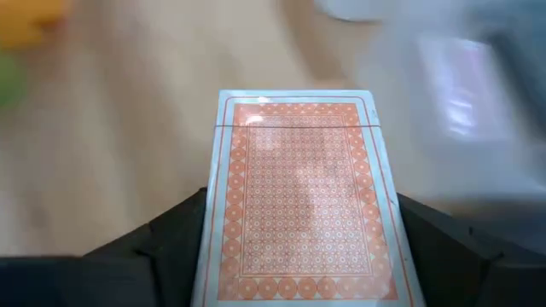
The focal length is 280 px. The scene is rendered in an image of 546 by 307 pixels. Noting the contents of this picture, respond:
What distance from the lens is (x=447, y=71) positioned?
244mm

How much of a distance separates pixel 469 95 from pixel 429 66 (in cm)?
4.6

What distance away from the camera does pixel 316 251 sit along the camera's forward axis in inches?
3.28

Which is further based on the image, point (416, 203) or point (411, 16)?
point (411, 16)

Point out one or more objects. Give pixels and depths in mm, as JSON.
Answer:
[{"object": "orange-and-white patterned card pack", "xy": [298, 196], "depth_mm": 91}]

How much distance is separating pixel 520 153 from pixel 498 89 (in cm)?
6.3

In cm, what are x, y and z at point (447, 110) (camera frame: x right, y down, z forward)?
(14.6, -3.8, 23.1)

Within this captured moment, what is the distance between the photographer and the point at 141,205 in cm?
14.2

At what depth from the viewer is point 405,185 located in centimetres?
19.6

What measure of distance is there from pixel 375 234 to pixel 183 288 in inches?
2.30

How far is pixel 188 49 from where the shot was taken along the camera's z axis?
0.571ft

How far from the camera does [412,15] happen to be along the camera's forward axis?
0.251m

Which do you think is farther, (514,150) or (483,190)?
(514,150)

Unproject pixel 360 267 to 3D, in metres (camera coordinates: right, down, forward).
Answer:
(0.026, 0.033, 0.081)

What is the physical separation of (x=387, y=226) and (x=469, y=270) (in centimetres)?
2.6

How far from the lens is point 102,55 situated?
6.16 inches

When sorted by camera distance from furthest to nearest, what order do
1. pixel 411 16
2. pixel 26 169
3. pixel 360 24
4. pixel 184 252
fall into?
pixel 411 16
pixel 360 24
pixel 26 169
pixel 184 252

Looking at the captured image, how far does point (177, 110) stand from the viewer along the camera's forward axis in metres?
0.161
